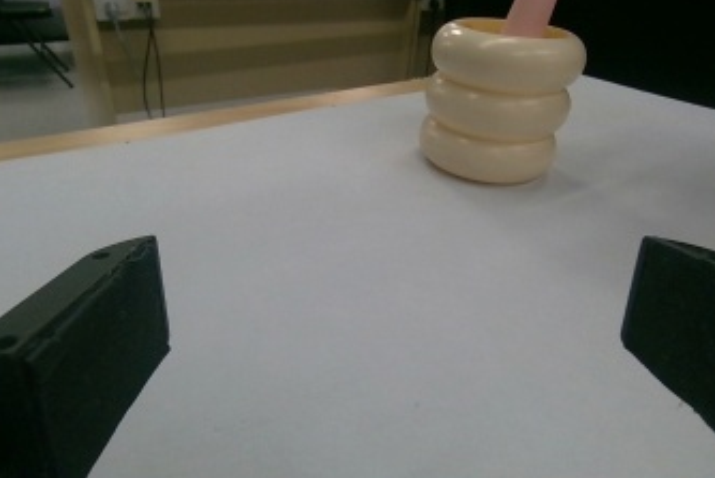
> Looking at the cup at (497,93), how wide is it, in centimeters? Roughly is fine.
about 10 centimeters
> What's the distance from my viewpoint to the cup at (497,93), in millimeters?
about 304 millimeters
